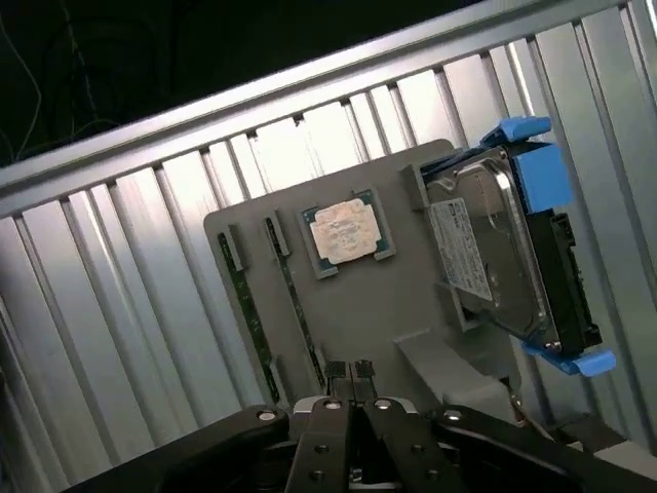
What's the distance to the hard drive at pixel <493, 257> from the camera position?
21.1cm
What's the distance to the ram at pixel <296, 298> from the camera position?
32.0cm
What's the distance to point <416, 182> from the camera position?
28.5cm
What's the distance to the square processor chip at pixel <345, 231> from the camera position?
30.7cm
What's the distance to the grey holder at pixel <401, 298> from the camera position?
32.4cm
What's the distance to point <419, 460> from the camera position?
8.0cm
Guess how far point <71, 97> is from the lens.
109.3cm
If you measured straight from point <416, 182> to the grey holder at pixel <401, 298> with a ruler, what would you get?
9.5cm
